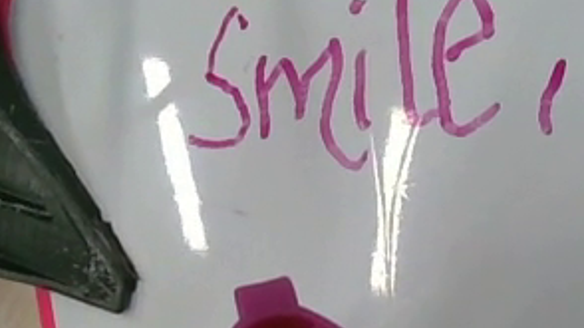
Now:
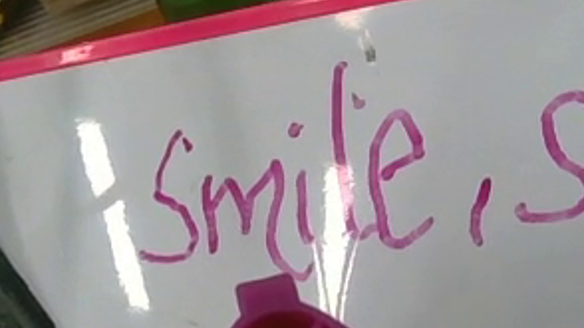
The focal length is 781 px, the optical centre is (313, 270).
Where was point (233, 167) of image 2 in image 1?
[289, 47]
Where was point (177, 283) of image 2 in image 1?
[226, 170]
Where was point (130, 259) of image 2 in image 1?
[178, 144]
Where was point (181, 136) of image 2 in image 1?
[237, 12]
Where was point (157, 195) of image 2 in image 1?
[209, 76]
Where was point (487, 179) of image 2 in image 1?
[562, 61]
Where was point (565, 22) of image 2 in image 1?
out of view
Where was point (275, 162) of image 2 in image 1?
[333, 40]
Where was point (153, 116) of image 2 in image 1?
out of view
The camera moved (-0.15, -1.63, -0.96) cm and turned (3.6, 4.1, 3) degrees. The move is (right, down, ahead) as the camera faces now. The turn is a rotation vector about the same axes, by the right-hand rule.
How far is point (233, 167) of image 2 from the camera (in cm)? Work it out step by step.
Same point in image 1: (289, 47)
Lens distortion: small
Corrected for the turn = (289, 47) rotated by (-3.6, -4.1, -3) degrees = (223, 101)
Parallax in y = 101 - 167 = -66 px
Pixels from centre = 101 - 270 = -169 px
Depth = (focal length × move down - pixels from centre × move ahead) / parallax = (781 × (-1.63) - (-169) × (-0.96)) / (-66) = (-1273.03 - 162.24) / (-66) = -1435.27 / (-66) = 21.7 cm
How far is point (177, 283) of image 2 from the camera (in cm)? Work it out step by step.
Same point in image 1: (226, 170)
Lens distortion: small
Corrected for the turn = (226, 170) rotated by (-3.6, -4.1, -3) degrees = (166, 225)
Parallax in y = 225 - 283 = -58 px
Pixels from centre = 225 - 270 = -45 px
Depth = (focal length × move down - pixels from centre × move ahead) / parallax = (781 × (-1.63) - (-45) × (-0.96)) / (-58) = (-1273.03 - 43.2) / (-58) = -1316.23 / (-58) = 22.7 cm
